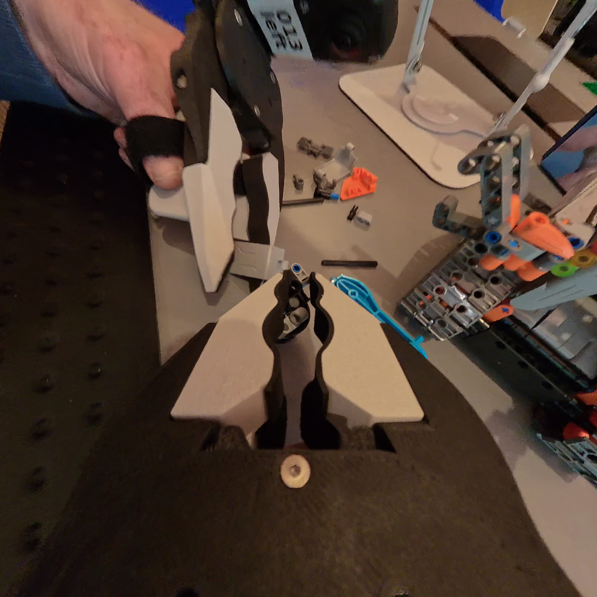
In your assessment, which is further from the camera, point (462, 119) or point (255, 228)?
point (462, 119)

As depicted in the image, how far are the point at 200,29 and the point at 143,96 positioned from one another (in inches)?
1.67

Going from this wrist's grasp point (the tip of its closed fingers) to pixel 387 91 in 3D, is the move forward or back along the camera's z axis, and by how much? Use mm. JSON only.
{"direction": "forward", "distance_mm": 177}

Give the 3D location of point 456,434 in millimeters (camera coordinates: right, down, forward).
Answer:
(38, 33, 60)

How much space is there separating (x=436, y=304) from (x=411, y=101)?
0.302 metres

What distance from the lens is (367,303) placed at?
188 millimetres

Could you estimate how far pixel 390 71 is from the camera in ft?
1.154

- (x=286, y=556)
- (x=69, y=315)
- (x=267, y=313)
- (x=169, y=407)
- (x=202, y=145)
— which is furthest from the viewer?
(x=69, y=315)

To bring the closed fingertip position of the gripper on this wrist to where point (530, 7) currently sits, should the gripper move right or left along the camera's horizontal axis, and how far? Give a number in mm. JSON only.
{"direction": "right", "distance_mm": 1247}

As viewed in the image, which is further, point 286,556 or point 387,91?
point 387,91

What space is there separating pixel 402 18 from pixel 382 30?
508 mm

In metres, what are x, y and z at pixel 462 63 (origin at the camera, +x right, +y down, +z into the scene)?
(0.258, -0.371, 0.396)

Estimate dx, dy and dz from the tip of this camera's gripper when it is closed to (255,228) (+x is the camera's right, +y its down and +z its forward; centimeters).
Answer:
(-3.1, -3.5, 2.6)

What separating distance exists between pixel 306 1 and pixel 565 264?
17.7 cm

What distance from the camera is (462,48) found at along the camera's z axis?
1.401 feet

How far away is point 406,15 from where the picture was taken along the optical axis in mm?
456

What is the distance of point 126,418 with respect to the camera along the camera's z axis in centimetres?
6.2

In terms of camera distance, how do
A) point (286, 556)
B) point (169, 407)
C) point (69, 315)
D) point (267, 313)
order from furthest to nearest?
1. point (69, 315)
2. point (267, 313)
3. point (169, 407)
4. point (286, 556)

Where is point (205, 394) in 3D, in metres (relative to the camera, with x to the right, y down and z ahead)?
(-0.025, 0.026, 0.068)

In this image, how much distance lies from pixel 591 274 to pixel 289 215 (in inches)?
7.48

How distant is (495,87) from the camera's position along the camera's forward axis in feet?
1.222

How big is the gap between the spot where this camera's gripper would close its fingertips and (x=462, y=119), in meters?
0.332

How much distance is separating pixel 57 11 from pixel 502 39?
2.233 feet

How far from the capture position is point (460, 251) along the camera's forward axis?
6.01 inches

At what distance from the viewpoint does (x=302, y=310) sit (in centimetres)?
13.4

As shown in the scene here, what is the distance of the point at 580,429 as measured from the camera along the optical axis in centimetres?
15.0

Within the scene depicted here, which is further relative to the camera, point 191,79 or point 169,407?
point 191,79
